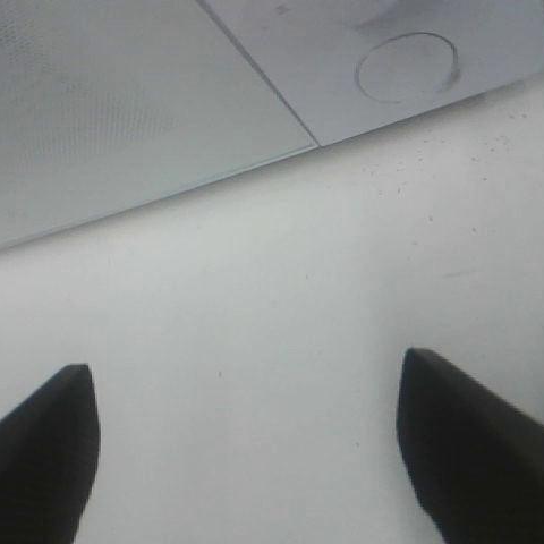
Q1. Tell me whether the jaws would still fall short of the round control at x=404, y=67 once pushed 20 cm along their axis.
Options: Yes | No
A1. No

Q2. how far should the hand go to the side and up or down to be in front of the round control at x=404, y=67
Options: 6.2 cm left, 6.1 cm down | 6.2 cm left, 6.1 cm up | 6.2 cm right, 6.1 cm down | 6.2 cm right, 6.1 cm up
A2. 6.2 cm right, 6.1 cm up

